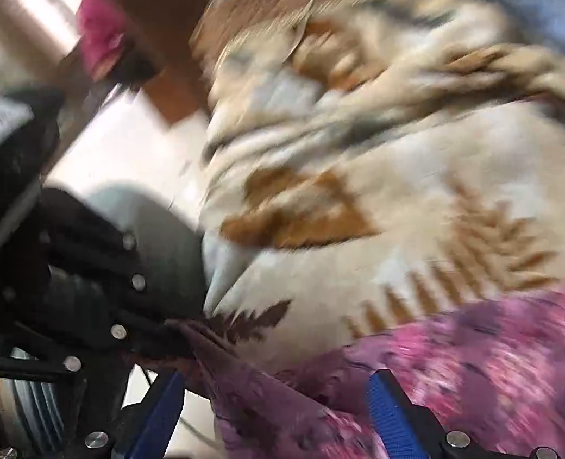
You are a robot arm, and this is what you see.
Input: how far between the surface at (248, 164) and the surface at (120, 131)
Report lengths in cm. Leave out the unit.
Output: 181.9
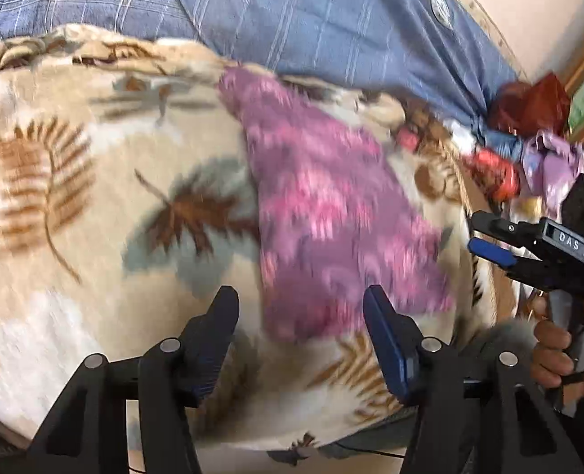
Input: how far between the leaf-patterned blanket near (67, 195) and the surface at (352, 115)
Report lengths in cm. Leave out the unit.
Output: 46.2
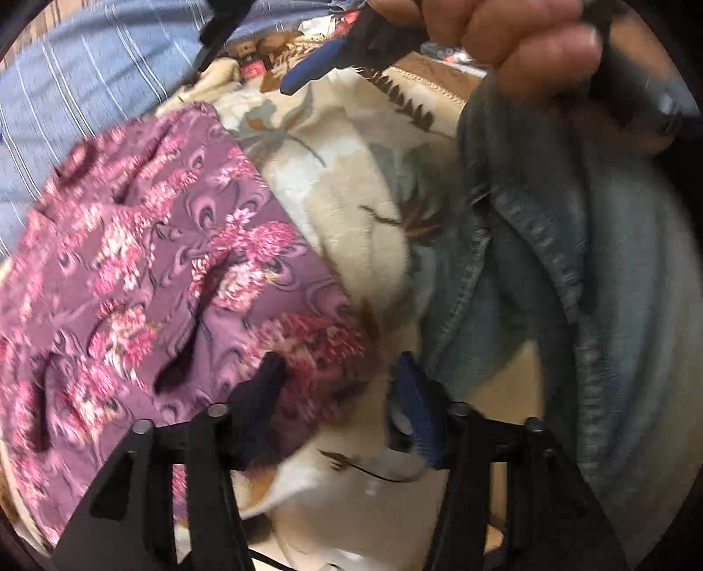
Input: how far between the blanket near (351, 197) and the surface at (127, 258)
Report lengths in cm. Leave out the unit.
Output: 14.7
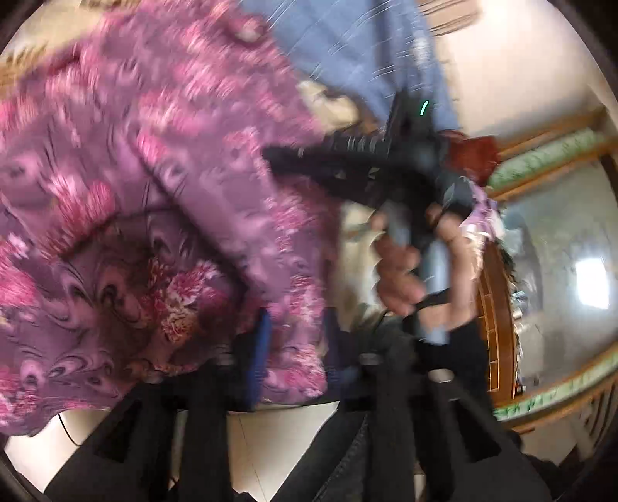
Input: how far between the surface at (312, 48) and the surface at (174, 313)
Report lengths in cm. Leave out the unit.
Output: 51.7
